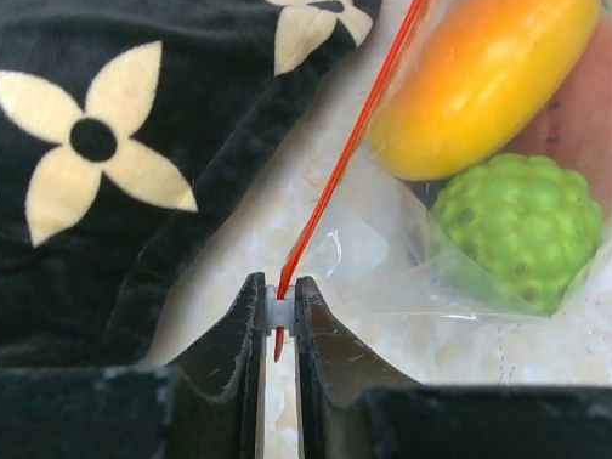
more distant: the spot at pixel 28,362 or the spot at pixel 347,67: The spot at pixel 347,67
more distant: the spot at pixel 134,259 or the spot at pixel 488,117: The spot at pixel 134,259
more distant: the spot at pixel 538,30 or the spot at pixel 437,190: The spot at pixel 437,190
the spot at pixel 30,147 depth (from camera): 0.324 m
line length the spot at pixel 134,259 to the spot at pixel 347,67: 0.258 m
